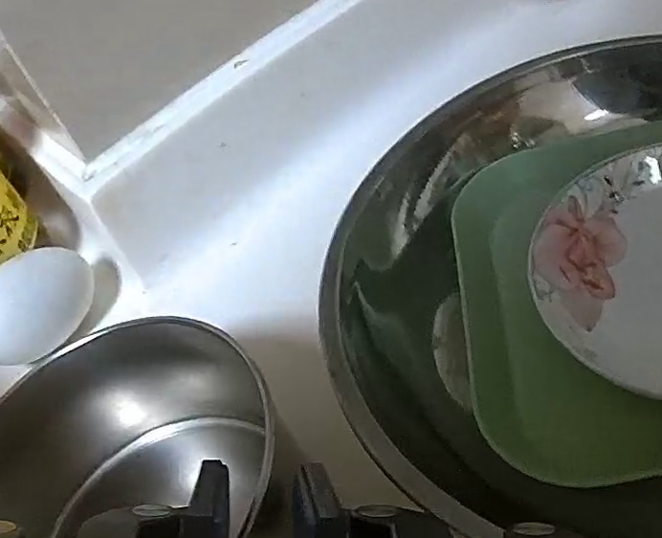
Can you tell how far the surface at x=206, y=8 is from the camera?
(1) 285 millimeters
(2) 546 millimeters
(3) 149 millimeters
(4) 1044 millimeters
=> (1) 285 millimeters
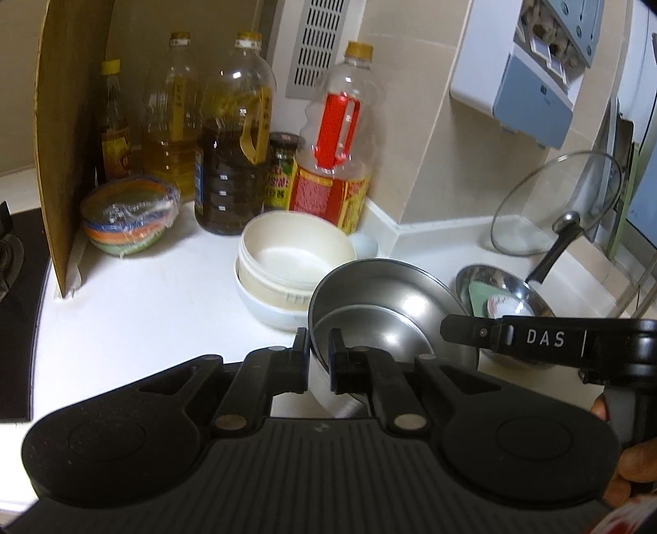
Can you tell how far the surface at x=456, y=103 is from the camera?
(1) 338 millimeters
(2) 189 millimeters
=> (1) 338 millimeters
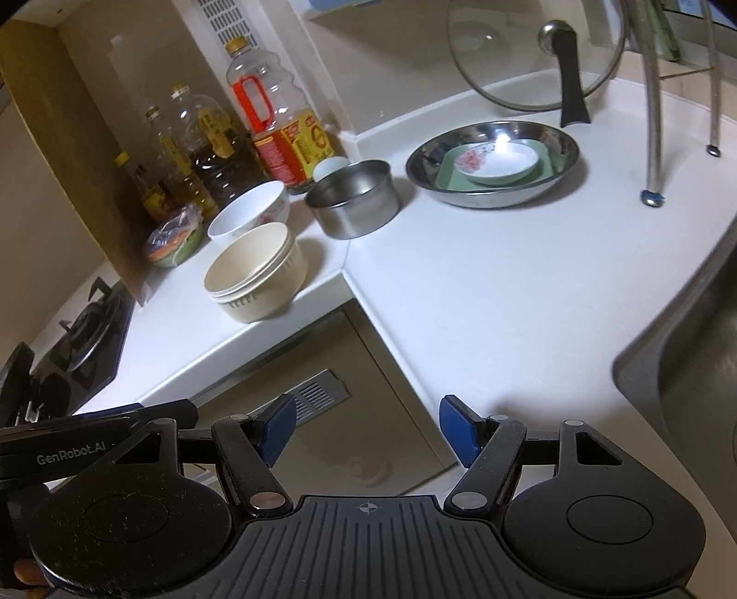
Can you tell how far the surface at x=424, y=465 is from the camera?
(1) 508 millimeters
(2) 816 millimeters
=> (2) 816 millimeters
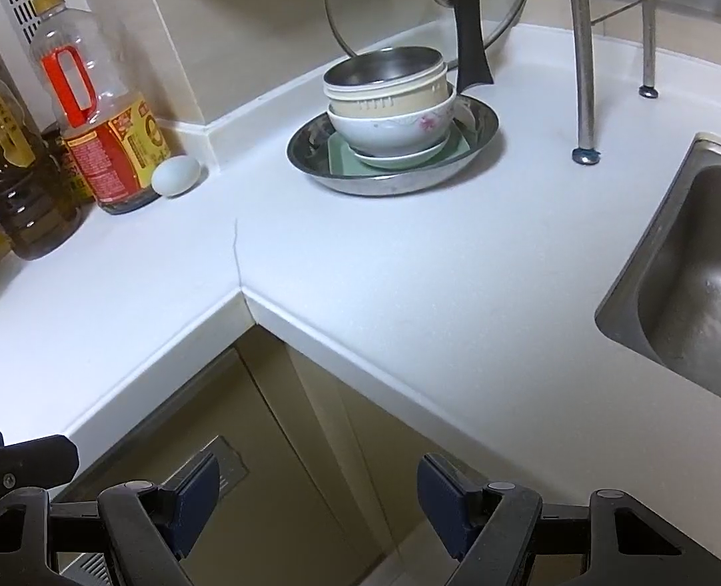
Can you tell how far the surface at x=430, y=175 is from the camera?
(1) 423 millimeters
(2) 255 millimeters
=> (1) 423 millimeters
